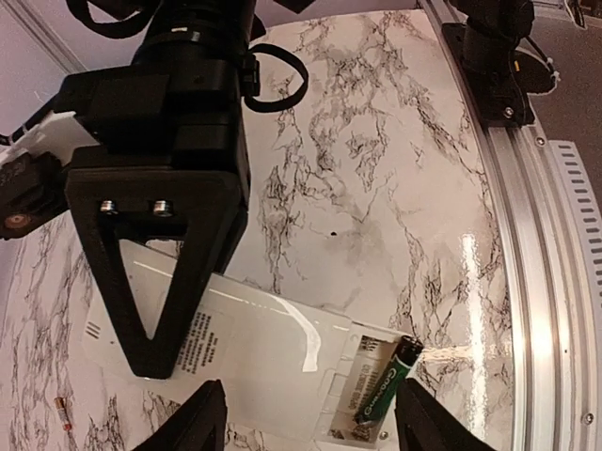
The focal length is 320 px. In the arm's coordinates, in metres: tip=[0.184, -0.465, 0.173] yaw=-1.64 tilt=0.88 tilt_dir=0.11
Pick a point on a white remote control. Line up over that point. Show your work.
White remote control: at (264, 349)
Going straight down, the gripper lands at: (321, 393)
Error right in the picture ≈ -0.019 m
Error up in the picture ≈ 0.017 m
Picture right, in the arm's axes = (cos(yaw), sin(yaw)) = (cos(-1.64), sin(-1.64)) = (-0.069, -0.998)
Picture up, in the arm's axes = (-sin(yaw), cos(yaw)) = (0.998, -0.069)
Move = error right * picture right + error up * picture up = -0.019 * (-0.069, -0.998) + 0.017 * (0.998, -0.069) = (0.018, 0.018) m
Target = tip + move = (0.184, -0.465) + (0.018, 0.018) = (0.202, -0.447) m
Distance to move = sqrt(0.018^2 + 0.018^2) = 0.025 m
Lined up to begin with (within 0.02 m)? 0.025 >= 0.02, so no
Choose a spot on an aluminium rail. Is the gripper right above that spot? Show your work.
Aluminium rail: at (527, 283)
Going straight down, the gripper lands at: (321, 393)
Error right in the picture ≈ 0.157 m
Error up in the picture ≈ 0.064 m
Picture right, in the arm's axes = (cos(yaw), sin(yaw)) = (cos(-1.64), sin(-1.64)) = (-0.069, -0.998)
Picture up, in the arm's axes = (-sin(yaw), cos(yaw)) = (0.998, -0.069)
Move = error right * picture right + error up * picture up = 0.157 * (-0.069, -0.998) + 0.064 * (0.998, -0.069) = (0.053, -0.161) m
Target = tip + move = (0.184, -0.465) + (0.053, -0.161) = (0.237, -0.626) m
Distance to move = sqrt(0.053^2 + (-0.161)^2) = 0.169 m
Lined up (within 0.02 m)? 0.169 >= 0.02, so no
